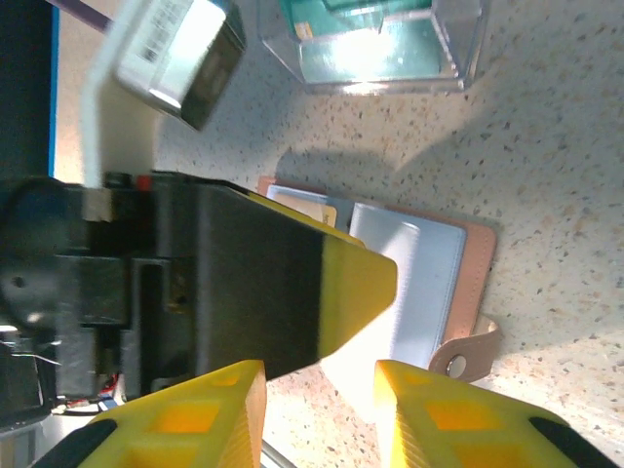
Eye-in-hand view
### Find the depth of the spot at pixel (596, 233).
About 14.9 cm

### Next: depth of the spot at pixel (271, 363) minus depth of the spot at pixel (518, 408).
About 3.7 cm

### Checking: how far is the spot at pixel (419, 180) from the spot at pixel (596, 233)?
About 7.9 cm

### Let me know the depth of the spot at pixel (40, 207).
About 12.8 cm

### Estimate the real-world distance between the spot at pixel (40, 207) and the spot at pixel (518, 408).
About 14.8 cm

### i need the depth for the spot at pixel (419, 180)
About 19.6 cm

